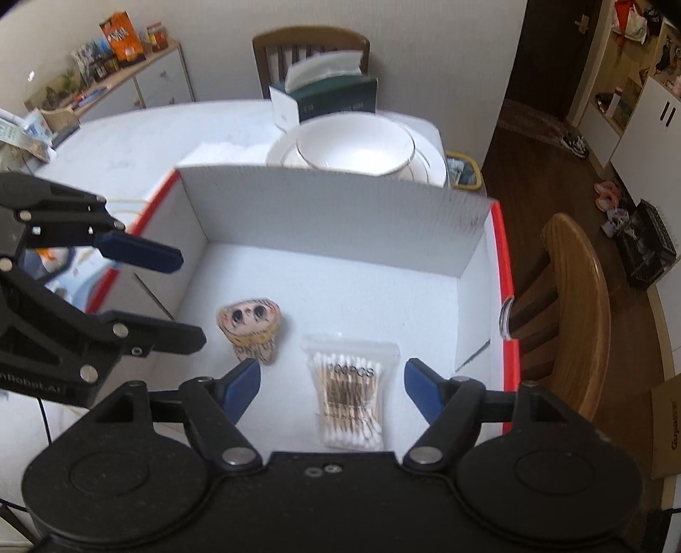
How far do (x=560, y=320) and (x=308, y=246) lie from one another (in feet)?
1.015

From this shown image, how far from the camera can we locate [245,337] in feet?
0.803

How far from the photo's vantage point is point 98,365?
9.1 centimetres

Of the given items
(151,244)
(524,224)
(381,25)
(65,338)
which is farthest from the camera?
(524,224)

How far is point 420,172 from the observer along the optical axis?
0.321 meters

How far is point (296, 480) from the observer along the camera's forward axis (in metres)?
0.050

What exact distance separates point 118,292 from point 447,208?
26.0 cm

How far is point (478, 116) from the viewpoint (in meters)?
0.984

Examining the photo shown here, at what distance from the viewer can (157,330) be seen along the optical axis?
125 millimetres

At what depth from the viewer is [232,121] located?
0.478 meters

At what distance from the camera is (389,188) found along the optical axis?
230mm

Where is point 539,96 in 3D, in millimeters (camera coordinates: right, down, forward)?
(1770, -1663, 1911)

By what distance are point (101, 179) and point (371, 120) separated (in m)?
0.472

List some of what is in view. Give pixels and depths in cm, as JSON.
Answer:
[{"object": "wooden chair", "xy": [570, 306], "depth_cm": 29.7}, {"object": "green tissue box", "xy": [327, 98], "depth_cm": 38.9}, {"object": "small doll-face plush", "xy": [251, 327], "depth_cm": 24.6}]

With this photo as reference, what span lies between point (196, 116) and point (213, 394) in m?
0.599

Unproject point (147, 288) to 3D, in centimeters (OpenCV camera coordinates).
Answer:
(-15.7, -0.1, 23.4)

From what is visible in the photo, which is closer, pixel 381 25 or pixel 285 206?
pixel 285 206

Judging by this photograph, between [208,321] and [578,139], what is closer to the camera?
[208,321]
